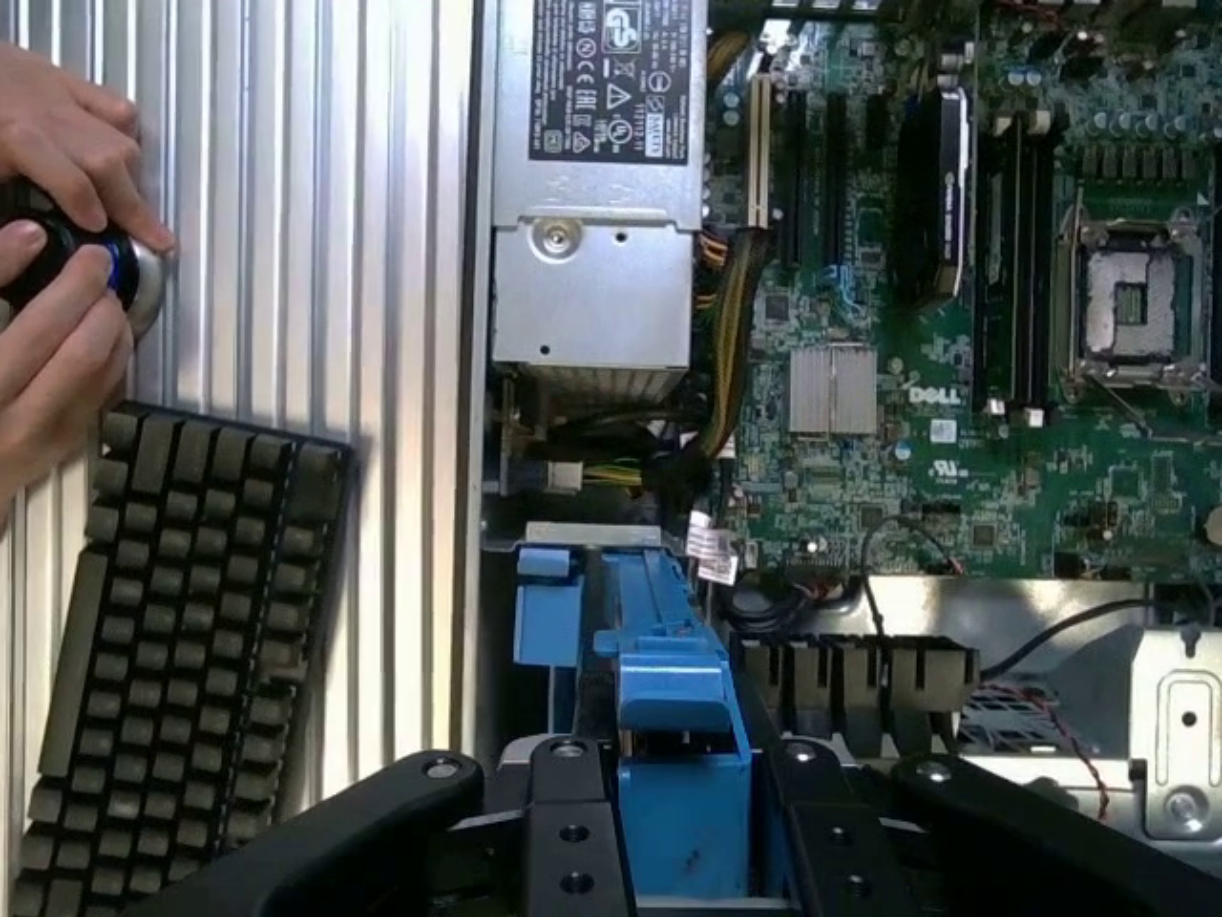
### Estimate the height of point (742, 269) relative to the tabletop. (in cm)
About 9.9cm.

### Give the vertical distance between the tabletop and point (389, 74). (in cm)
About 0.0cm.

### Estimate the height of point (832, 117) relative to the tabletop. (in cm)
About 1.6cm.

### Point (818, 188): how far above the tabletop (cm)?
About 1.6cm.

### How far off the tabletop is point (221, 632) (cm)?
About 4.0cm.

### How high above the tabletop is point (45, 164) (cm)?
About 6.1cm.

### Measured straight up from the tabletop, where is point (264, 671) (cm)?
About 2.8cm.

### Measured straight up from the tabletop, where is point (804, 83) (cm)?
About 1.5cm.

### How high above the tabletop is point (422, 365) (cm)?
About 0.0cm.

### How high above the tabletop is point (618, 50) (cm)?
About 16.7cm.

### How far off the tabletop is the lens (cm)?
About 40.5cm.

